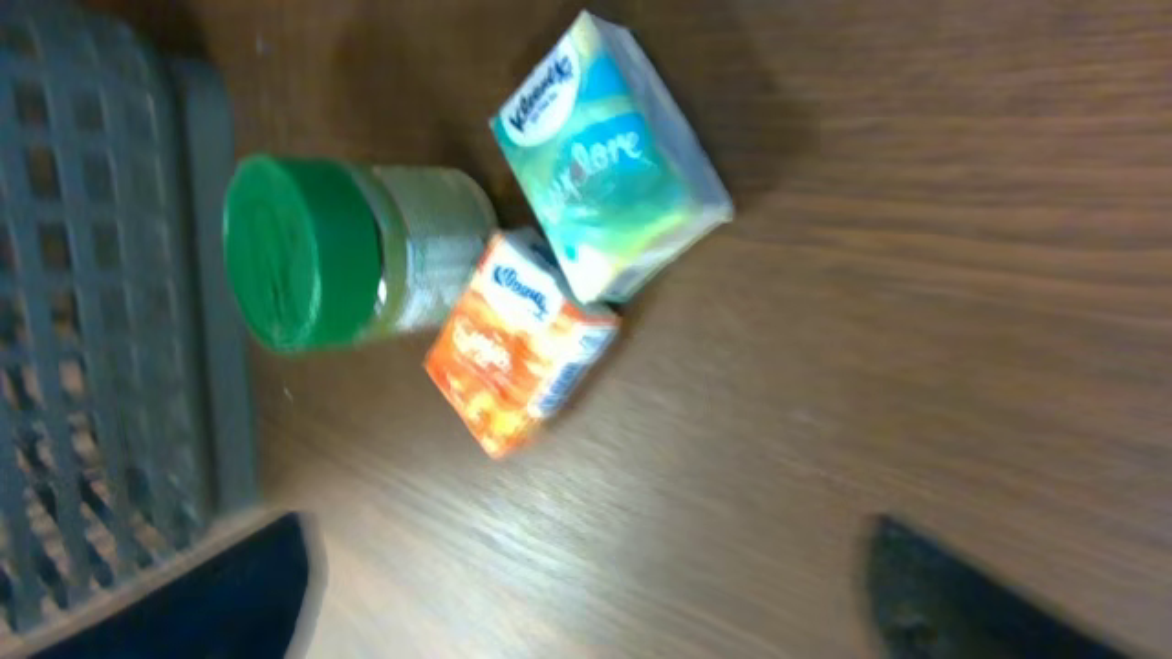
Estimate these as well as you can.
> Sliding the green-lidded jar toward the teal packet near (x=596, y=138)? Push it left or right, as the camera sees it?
right
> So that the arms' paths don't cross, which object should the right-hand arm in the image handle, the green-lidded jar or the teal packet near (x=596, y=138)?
the teal packet
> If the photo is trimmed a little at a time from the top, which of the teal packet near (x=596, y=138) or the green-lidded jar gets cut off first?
the teal packet
